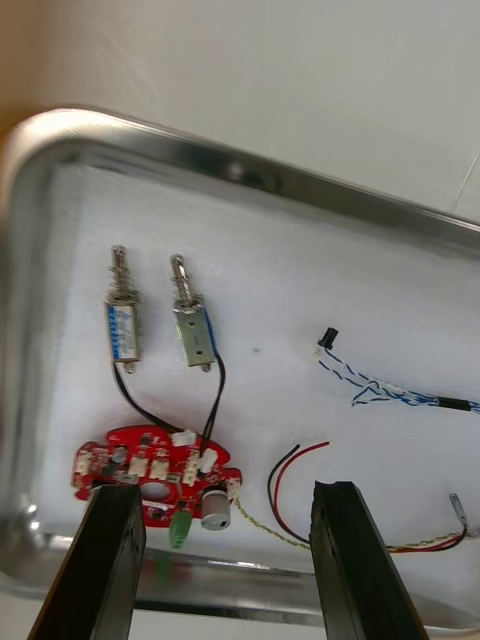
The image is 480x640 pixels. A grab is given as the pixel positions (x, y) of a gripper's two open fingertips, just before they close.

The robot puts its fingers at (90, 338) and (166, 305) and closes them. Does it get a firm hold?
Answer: Yes

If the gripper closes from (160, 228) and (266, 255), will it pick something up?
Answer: No

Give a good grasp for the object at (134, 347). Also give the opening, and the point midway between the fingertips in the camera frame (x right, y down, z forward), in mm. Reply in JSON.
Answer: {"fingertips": [[90, 316], [164, 314]], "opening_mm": 35, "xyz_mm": [-49, 2, 187]}

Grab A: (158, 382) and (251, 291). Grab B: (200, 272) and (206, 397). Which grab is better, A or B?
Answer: A

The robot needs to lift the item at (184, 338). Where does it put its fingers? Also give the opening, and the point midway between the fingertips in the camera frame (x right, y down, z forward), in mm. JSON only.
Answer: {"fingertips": [[169, 345], [226, 329]], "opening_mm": 29, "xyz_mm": [-16, 14, 196]}

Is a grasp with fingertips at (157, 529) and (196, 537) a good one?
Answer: Yes

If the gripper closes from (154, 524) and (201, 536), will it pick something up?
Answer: Yes

